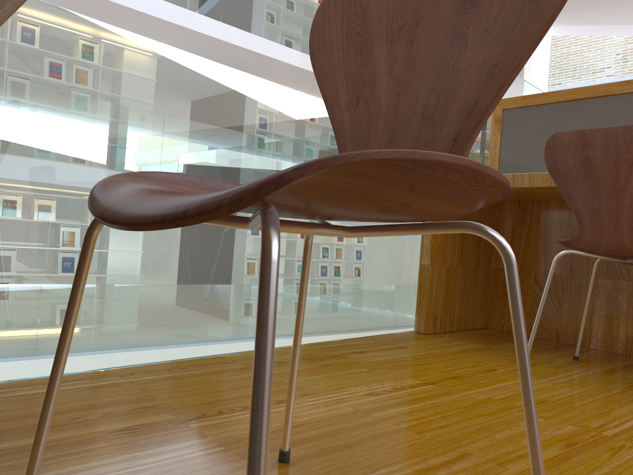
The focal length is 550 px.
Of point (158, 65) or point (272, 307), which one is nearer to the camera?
point (272, 307)

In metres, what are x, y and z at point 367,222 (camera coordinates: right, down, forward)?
(0.18, -0.05, 1.90)

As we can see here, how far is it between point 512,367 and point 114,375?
111cm

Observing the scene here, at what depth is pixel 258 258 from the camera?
5.09 ft

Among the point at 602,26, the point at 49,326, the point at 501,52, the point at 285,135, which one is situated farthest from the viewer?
the point at 602,26

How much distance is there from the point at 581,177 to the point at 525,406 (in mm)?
1147

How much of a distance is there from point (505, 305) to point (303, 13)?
672 cm

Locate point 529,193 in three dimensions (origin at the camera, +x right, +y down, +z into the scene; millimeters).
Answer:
(770, -160, 1983)

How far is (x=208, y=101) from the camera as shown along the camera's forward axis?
1.40 metres

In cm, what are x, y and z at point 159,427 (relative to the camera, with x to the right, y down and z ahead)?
(-26, 32, 91)

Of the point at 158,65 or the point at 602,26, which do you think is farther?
the point at 602,26

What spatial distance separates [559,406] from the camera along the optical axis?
1.24 meters

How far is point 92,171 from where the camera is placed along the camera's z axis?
1.19 m

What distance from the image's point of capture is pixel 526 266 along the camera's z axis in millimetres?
2276

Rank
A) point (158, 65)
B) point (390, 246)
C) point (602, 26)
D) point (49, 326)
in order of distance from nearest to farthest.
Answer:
point (49, 326), point (158, 65), point (390, 246), point (602, 26)

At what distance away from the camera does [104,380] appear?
1.16 metres

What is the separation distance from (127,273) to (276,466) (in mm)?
653

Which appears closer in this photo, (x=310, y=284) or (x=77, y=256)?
(x=77, y=256)

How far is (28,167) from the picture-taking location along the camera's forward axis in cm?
110

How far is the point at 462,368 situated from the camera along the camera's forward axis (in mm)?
1547

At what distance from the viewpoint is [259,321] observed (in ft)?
1.06

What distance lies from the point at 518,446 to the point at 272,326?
2.64ft

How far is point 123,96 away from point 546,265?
1733mm
